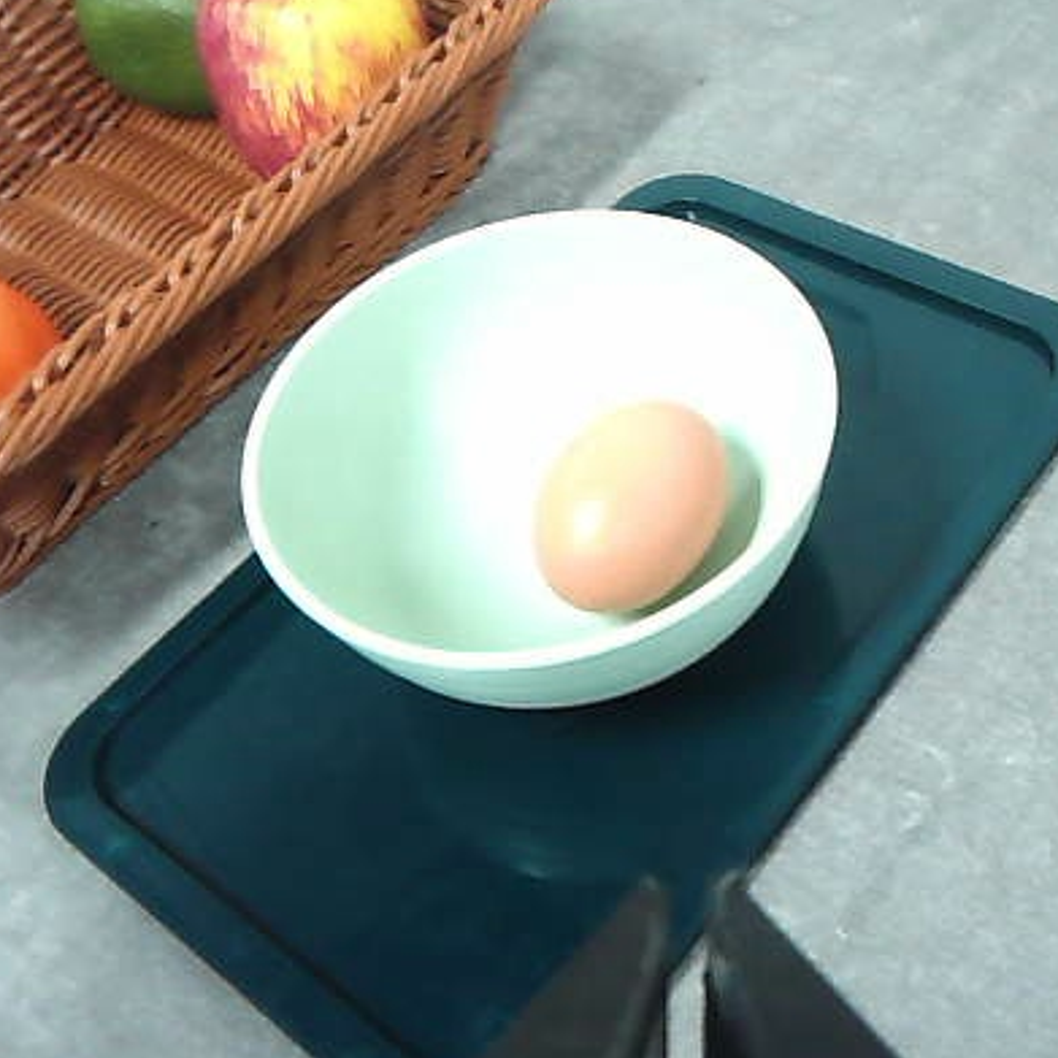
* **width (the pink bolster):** Not in this picture
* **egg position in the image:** (x=629, y=504)
